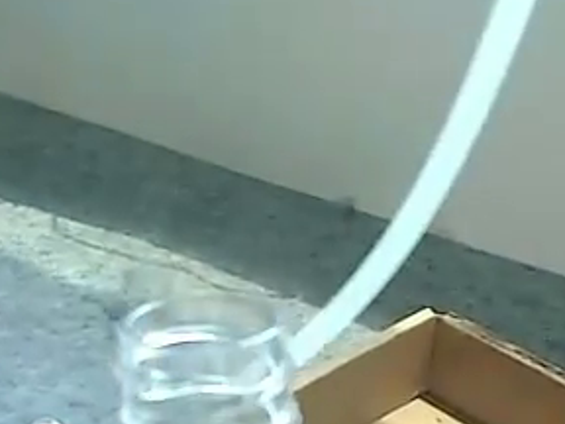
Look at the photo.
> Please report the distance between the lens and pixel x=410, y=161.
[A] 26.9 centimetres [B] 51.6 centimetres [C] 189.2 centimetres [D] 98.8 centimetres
B
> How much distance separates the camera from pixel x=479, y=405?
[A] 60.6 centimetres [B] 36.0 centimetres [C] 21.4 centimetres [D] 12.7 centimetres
B
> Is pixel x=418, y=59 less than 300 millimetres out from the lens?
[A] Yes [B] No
B
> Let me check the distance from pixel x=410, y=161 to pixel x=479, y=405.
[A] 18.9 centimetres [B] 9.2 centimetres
A
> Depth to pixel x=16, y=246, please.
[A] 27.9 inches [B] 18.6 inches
B
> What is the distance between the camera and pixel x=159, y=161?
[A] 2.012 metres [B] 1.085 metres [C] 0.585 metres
C
